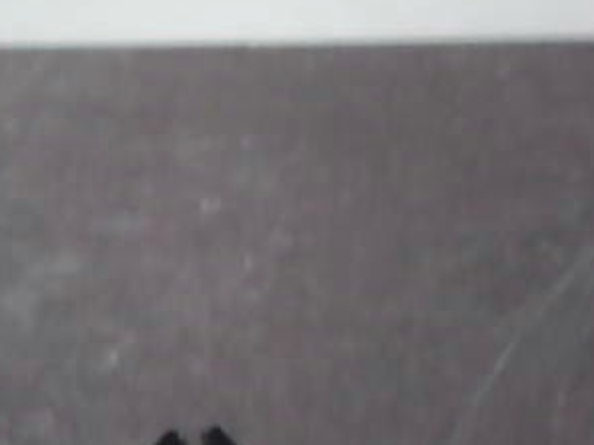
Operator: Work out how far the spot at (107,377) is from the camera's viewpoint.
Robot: 34 centimetres.
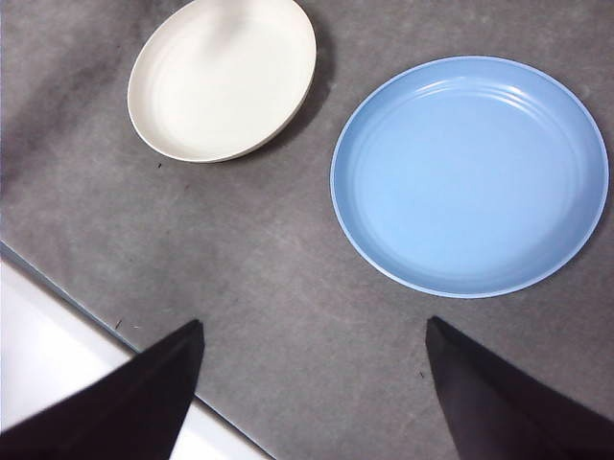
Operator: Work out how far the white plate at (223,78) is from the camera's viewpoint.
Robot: 45 centimetres.
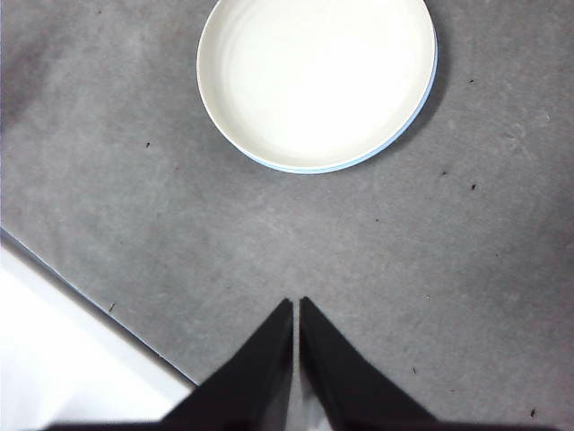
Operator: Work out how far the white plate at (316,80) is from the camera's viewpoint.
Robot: 37 centimetres.
